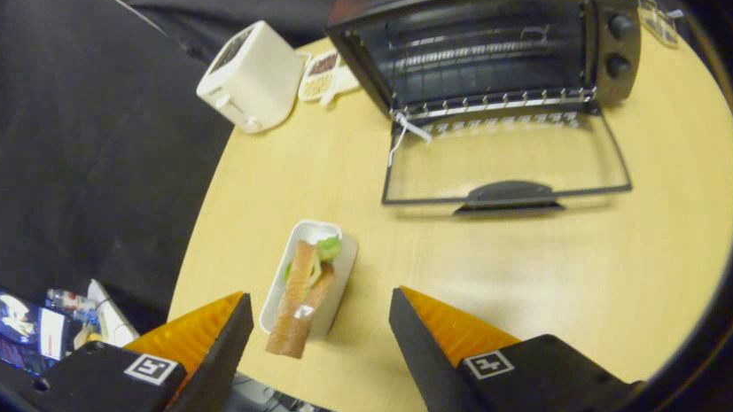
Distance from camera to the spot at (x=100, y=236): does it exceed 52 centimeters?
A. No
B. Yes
B
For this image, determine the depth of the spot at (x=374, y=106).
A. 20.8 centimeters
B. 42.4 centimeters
B
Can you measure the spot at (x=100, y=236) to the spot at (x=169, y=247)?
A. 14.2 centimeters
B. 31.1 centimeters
B
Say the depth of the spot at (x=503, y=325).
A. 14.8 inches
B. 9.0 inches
B
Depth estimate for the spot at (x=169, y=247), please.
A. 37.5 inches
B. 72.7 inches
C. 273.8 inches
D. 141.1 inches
A
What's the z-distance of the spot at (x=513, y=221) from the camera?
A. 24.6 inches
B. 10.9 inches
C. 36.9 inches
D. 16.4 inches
B
